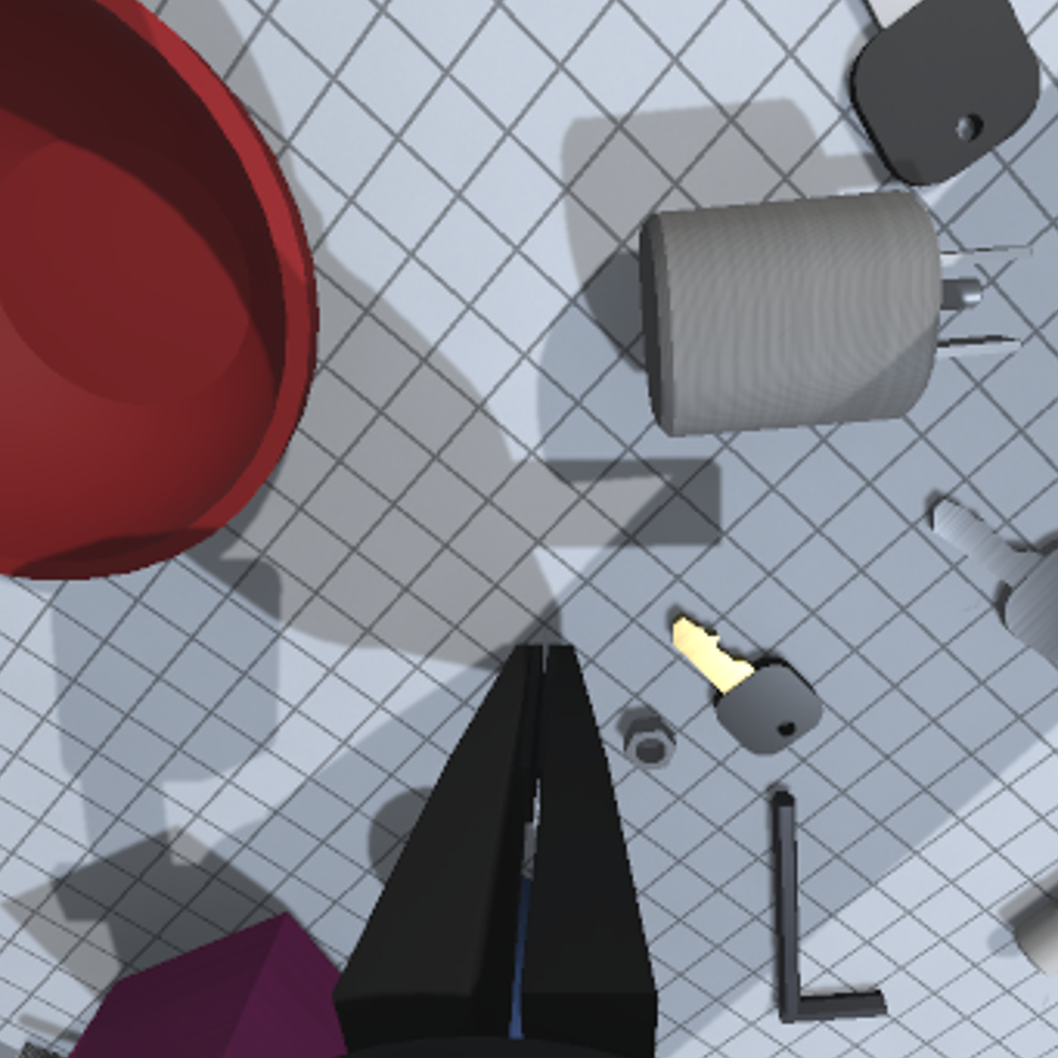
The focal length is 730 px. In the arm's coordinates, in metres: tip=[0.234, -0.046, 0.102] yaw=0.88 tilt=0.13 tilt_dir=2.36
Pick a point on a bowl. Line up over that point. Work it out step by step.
Bowl: pixel (26, 255)
Going straight down, the gripper lands at: (547, 656)
Gap right in the picture ≈ -0.085 m
Gap up in the picture ≈ 0.080 m
Picture right, in the arm's axes = (cos(yaw), sin(yaw)) = (cos(0.88), sin(0.88)) = (0.637, 0.771)
Picture up, in the arm's axes = (-sin(yaw), cos(yaw)) = (-0.771, 0.637)
Move = gap right × picture right + gap up × picture up = -0.085 × (0.637, 0.771) + 0.080 × (-0.771, 0.637) = (-0.116, -0.015) m
Goal = tip + move = (0.234, -0.046) + (-0.116, -0.015) = (0.118, -0.061) m
Distance to move = √((-0.116)² + (-0.015)²) = 0.117 m
Already lined up (within 0.02 m)? 0.117 ≥ 0.02, so no
